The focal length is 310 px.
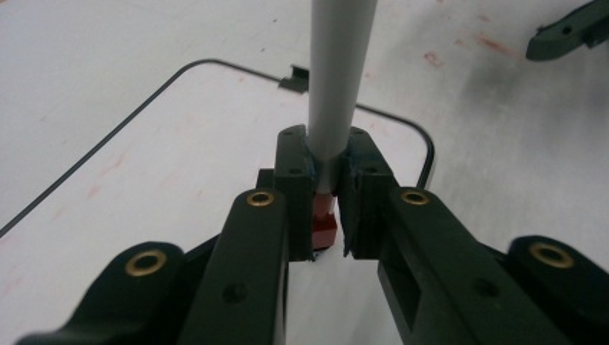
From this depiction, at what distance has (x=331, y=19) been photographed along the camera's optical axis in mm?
63

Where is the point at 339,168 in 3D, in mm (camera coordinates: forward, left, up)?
(97, -11, 1)

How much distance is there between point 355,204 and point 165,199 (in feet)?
0.330

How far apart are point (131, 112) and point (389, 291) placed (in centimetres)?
17.5

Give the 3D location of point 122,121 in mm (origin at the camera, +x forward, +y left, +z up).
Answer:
(176, 103, 29)

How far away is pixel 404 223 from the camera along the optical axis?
0.220 feet

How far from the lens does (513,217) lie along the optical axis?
13.8 cm

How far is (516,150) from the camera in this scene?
0.159 metres

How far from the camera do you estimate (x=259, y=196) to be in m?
0.078

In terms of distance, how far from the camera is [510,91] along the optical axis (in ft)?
0.603

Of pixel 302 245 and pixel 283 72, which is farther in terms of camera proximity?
pixel 283 72

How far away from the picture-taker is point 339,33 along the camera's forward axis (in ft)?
0.213

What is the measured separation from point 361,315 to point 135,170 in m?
0.126

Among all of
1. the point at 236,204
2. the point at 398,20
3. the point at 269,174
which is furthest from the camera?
the point at 398,20

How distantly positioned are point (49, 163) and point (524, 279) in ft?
0.681

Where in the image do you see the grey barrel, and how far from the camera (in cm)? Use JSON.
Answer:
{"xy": [338, 78], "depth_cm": 7.4}

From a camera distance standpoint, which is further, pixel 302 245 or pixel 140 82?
pixel 140 82

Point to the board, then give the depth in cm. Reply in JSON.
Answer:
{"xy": [180, 137], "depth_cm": 16.7}

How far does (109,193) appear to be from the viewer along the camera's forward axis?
0.149m
